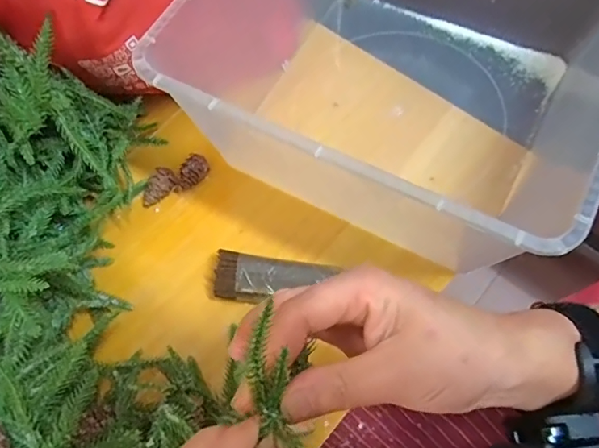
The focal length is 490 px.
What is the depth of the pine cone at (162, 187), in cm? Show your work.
Endpoints: (171, 169), (144, 206)
Physical span ≈ 4.1 cm
Span in pixels = √((171 - 144)² + (206 - 169)²) = 46 px
Distance = focal length · physical span / span in pixels = 490 · 4.1 / 46 = 43.7 cm
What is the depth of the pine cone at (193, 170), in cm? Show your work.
Endpoints: (192, 153), (192, 188)
Physical span ≈ 3.1 cm
Span in pixels = 188 - 153 = 35 px
Distance = focal length · physical span / span in pixels = 490 · 3.1 / 35 = 43.4 cm
